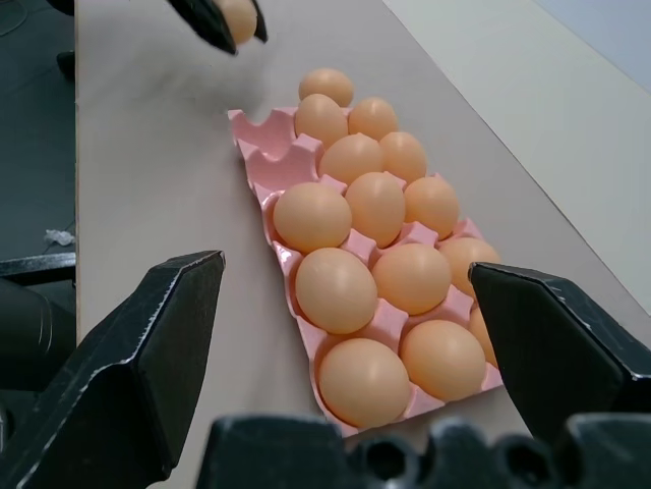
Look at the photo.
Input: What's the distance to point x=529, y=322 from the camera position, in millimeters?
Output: Around 76 millimeters.
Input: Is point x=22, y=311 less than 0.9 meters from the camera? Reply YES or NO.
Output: YES
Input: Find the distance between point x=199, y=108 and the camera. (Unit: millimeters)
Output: 339 millimeters, roughly.
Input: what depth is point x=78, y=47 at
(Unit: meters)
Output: It's about 0.359 meters away.
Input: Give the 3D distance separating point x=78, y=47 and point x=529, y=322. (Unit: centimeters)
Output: I get 42.9 centimeters.
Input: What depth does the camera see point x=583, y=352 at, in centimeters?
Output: Close to 6.4 centimeters.
